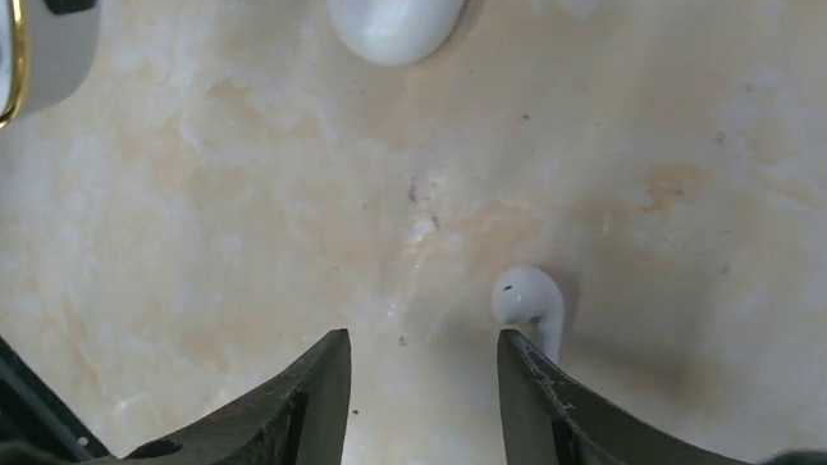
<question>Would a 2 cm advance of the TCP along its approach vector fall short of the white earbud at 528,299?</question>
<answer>no</answer>
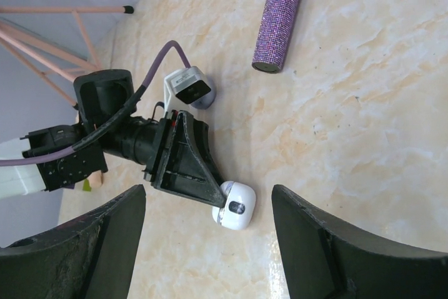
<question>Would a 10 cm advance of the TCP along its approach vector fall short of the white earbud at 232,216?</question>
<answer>no</answer>
